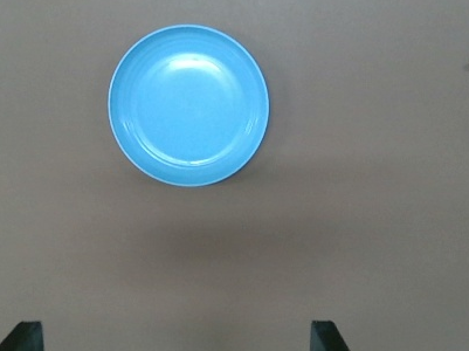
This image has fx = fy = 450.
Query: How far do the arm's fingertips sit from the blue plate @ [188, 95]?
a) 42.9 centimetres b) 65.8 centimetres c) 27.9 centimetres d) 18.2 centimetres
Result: a)
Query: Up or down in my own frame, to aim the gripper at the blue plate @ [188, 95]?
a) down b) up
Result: b)
